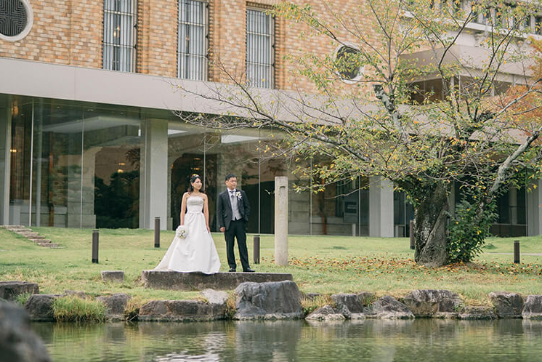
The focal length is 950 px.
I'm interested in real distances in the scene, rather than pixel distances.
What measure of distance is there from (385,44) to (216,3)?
15439 millimetres

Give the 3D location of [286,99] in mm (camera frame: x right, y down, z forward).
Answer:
(581, -3041, 35429)

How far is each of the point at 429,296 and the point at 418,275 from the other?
3715mm

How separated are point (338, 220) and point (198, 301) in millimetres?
25600

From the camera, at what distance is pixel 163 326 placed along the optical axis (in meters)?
13.4

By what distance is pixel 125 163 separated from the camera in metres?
34.0

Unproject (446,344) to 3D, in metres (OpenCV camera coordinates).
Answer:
(2.06, 1.92, 11.27)

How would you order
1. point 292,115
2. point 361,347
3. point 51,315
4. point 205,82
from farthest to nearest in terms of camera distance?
1. point 292,115
2. point 205,82
3. point 51,315
4. point 361,347

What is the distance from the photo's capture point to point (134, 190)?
34.2m

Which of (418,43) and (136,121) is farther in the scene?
(136,121)

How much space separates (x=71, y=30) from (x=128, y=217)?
6.86 metres

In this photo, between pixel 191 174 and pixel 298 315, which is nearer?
pixel 298 315

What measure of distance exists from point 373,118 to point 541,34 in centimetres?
3098

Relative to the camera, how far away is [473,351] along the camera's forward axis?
34.7 ft

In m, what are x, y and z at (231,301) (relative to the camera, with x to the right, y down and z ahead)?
(-0.61, 1.85, 14.79)

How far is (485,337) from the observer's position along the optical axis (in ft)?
40.5

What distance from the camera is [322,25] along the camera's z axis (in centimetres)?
2288

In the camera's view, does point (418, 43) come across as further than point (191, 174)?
No

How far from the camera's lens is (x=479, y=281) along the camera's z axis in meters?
18.6

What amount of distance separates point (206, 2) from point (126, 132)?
6554 mm

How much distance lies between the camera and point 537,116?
32.6 m

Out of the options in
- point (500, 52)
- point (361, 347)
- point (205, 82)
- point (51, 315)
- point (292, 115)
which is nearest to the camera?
point (361, 347)

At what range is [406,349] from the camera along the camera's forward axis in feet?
35.0
